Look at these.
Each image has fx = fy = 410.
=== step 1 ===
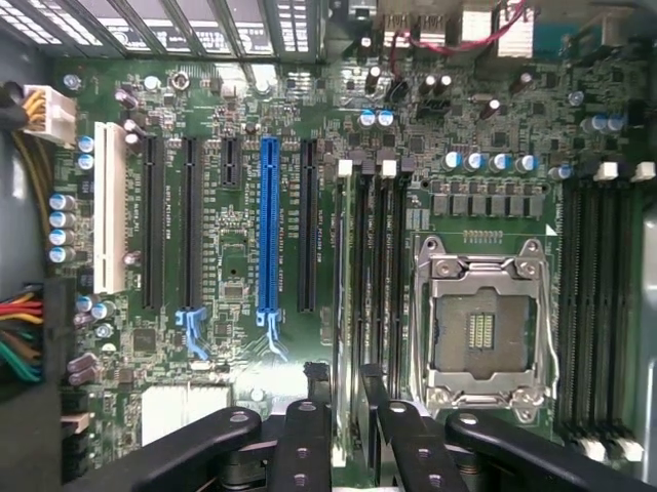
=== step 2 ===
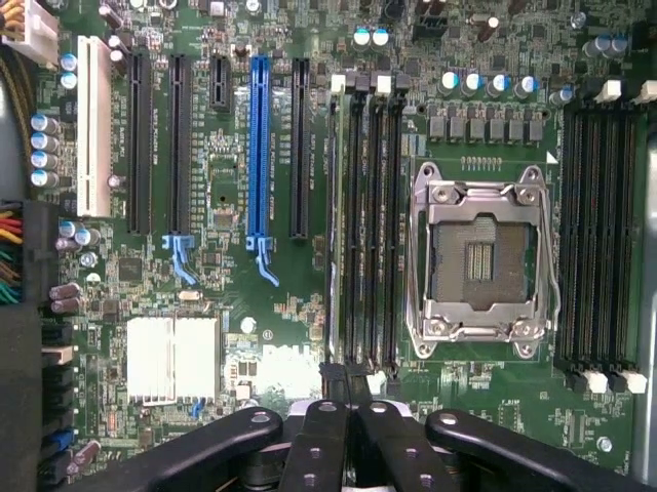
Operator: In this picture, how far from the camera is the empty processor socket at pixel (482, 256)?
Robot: 21.2 centimeters
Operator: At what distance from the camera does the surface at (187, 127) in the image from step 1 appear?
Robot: 21.5 centimeters
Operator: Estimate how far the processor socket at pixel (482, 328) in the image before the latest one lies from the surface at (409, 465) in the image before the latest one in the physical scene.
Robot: 15.6 centimeters
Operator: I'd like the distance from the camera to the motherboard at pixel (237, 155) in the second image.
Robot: 20.9 centimeters
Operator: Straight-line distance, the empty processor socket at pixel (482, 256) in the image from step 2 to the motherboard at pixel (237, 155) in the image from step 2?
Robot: 13.9 centimeters
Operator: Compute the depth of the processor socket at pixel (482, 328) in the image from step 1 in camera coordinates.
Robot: 22.0 centimeters
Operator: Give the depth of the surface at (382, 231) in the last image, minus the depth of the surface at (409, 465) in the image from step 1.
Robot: 13.1 centimeters
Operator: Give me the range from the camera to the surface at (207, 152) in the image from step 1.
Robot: 21.5 centimeters
